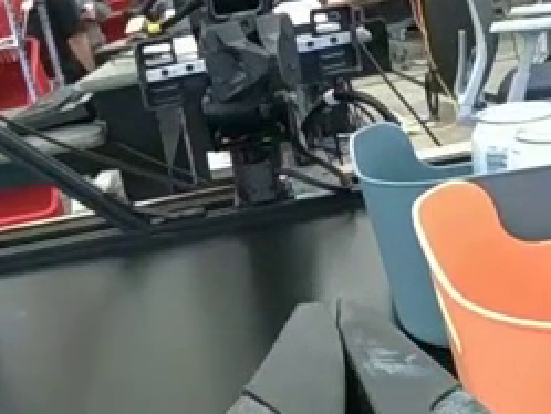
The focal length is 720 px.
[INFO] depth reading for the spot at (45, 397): 49.3 cm
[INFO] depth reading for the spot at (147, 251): 75.9 cm
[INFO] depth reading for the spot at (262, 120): 74.5 cm
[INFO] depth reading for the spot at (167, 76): 58.9 cm
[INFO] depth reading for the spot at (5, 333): 61.4 cm
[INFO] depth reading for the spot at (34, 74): 236.6 cm
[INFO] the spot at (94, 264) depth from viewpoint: 74.0 cm
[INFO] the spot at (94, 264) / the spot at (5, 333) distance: 14.3 cm
